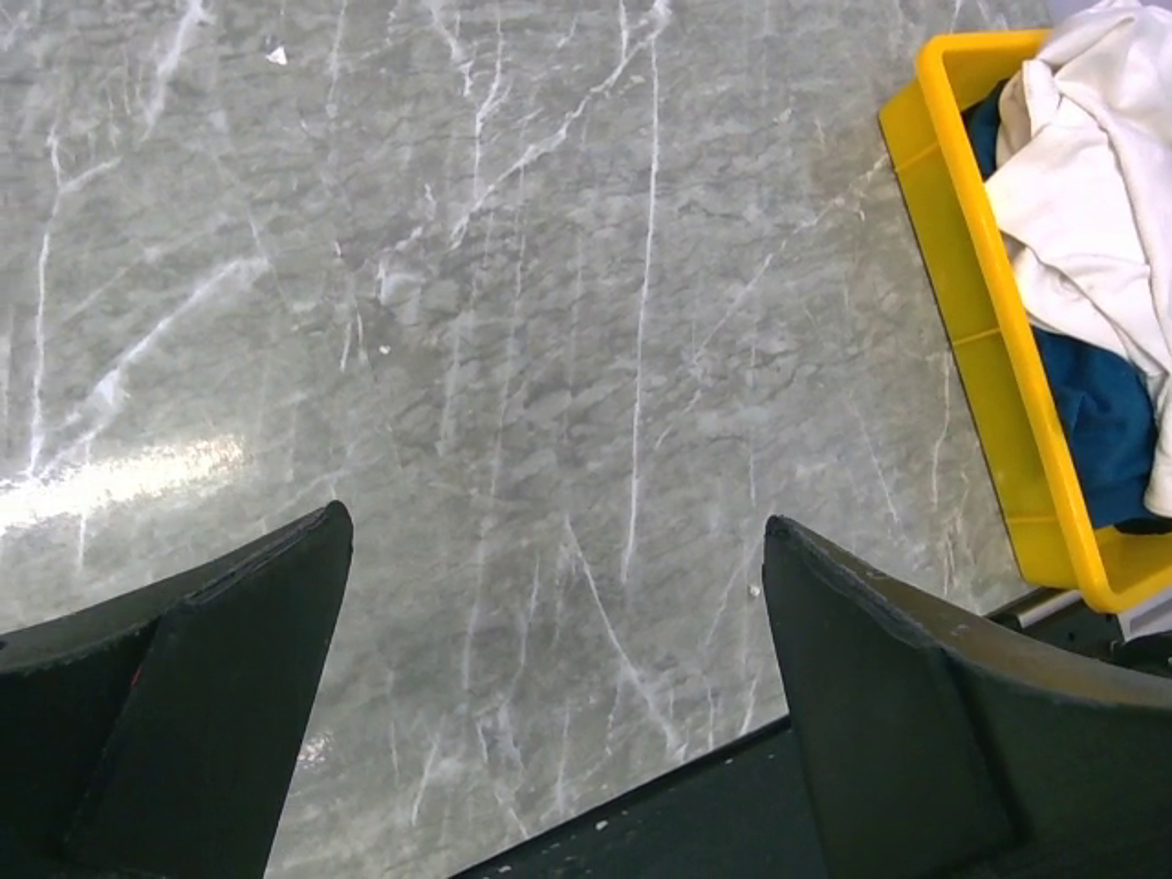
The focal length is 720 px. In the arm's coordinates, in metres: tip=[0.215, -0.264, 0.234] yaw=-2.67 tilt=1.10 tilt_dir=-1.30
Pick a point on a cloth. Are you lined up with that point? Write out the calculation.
Cloth: pixel (1081, 187)
Where the gripper would land, going straight down: (404, 554)
Gap right in the image ≈ 0.373 m
Gap up in the image ≈ 0.224 m
Image right, in the arm's axes = (cos(yaw), sin(yaw)) = (cos(-2.67), sin(-2.67)) = (-0.891, -0.454)
Image up, in the arm's axes = (-sin(yaw), cos(yaw)) = (0.454, -0.891)
Move = gap right × image right + gap up × image up = 0.373 × (-0.891, -0.454) + 0.224 × (0.454, -0.891) = (-0.231, -0.369) m
New position = tip + move = (0.215, -0.264) + (-0.231, -0.369) = (-0.016, -0.633) m
Distance to move = √((-0.231)² + (-0.369)²) = 0.435 m
Lined up (within 0.02 m)? 0.435 ≥ 0.02, so no
